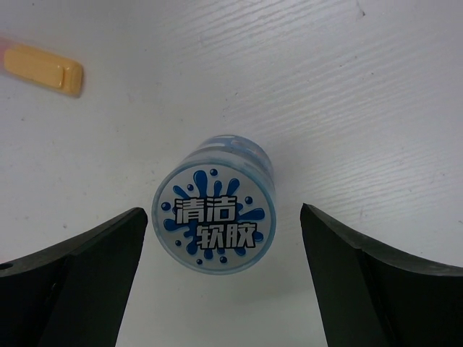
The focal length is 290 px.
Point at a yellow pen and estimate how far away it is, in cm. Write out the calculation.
Position in the image: (39, 66)
Edge pixels: (34, 82), (44, 51)
Size in the image = √((44 − 34)² + (82 − 51)²) = 33 px
True size ≈ 2.2 cm
Distance = focal length × true size ÷ size in the image = 290 × 2.2 ÷ 33 = 19.3 cm
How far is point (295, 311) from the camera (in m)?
0.240
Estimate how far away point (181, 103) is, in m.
0.199
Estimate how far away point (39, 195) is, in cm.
23.3
